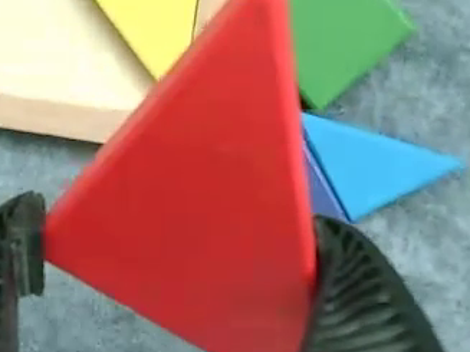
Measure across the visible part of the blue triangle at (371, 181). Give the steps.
Physical size ≈ 2.4 cm
Endpoints: (360, 219), (384, 137)
Size in the image = sqrt((384 - 360)^2 + (219 - 137)^2) = 85 px
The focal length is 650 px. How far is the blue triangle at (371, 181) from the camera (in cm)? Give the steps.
Depth = focal length * physical size / size in the image = 650 * 2.4 / 85 = 18.4 cm
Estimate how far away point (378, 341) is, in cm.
8.8
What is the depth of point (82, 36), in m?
0.186
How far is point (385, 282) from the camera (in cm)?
10.0
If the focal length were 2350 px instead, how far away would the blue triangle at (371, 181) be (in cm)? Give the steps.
Depth = focal length * physical size / size in the image = 2350 * 2.4 / 85 = 66.4 cm
